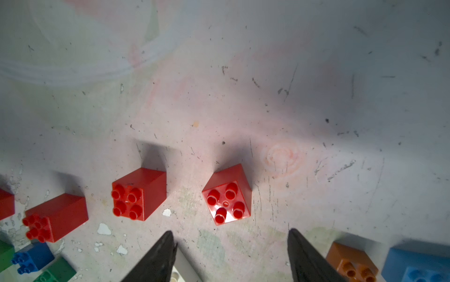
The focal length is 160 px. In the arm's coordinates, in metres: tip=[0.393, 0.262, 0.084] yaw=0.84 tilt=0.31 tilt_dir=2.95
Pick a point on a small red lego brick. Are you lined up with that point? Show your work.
Small red lego brick: at (227, 191)
Going straight down, the gripper lands at: (235, 204)
Error right in the picture ≈ -0.007 m
Error up in the picture ≈ 0.009 m
Picture right, in the arm's axes = (cos(yaw), sin(yaw)) = (cos(0.84), sin(0.84)) = (0.667, 0.745)
Picture up, in the arm's axes = (-sin(yaw), cos(yaw)) = (-0.745, 0.667)
Move = error right · picture right + error up · picture up = -0.007 · (0.667, 0.745) + 0.009 · (-0.745, 0.667) = (-0.011, 0.001) m
Goal = tip + move = (0.393, 0.262) + (-0.011, 0.001) = (0.382, 0.263) m
Distance to move = √((-0.011)² + 0.001²) = 0.011 m
Lined up (within 0.02 m)? 0.011 < 0.02, so yes
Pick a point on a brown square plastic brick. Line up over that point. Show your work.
Brown square plastic brick: at (350, 261)
Going straight down, the gripper lands at: (235, 204)
Error right in the picture ≈ 0.105 m
Error up in the picture ≈ -0.059 m
Picture right, in the arm's axes = (cos(yaw), sin(yaw)) = (cos(0.84), sin(0.84)) = (0.667, 0.745)
Picture up, in the arm's axes = (-sin(yaw), cos(yaw)) = (-0.745, 0.667)
Move = error right · picture right + error up · picture up = 0.105 · (0.667, 0.745) + (-0.059) · (-0.745, 0.667) = (0.114, 0.039) m
Goal = tip + move = (0.393, 0.262) + (0.114, 0.039) = (0.507, 0.301) m
Distance to move = √(0.114² + 0.039²) = 0.120 m
Lined up already (within 0.02 m)? 0.120 ≥ 0.02, so no
